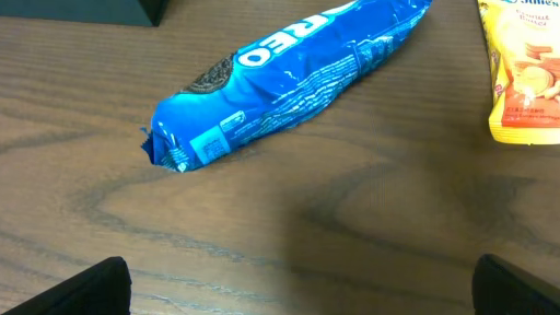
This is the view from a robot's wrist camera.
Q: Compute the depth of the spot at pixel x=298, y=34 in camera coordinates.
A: ~20 cm
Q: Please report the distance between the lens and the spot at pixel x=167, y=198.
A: ~21 cm
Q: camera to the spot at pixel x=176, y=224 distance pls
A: ~21 cm
